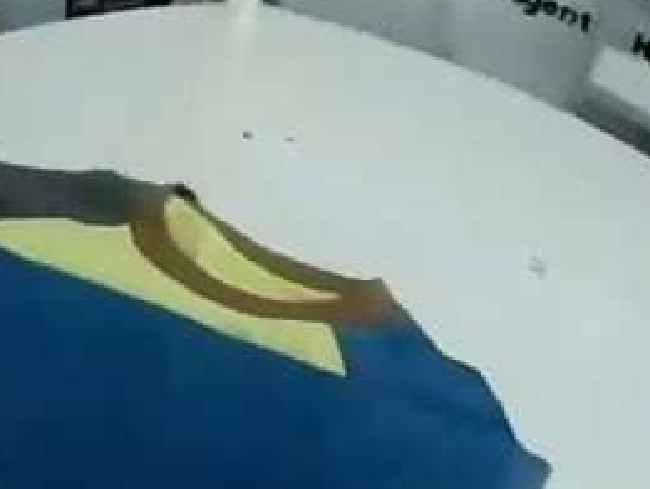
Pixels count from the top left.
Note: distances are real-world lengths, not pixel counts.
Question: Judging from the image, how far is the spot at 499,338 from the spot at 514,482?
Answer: 9 centimeters.

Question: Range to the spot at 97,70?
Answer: 47 centimeters.

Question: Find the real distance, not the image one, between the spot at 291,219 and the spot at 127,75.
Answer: 29 centimeters.

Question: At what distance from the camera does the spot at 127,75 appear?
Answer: 47 centimeters.

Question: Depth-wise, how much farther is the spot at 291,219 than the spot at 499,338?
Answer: 5 centimeters.

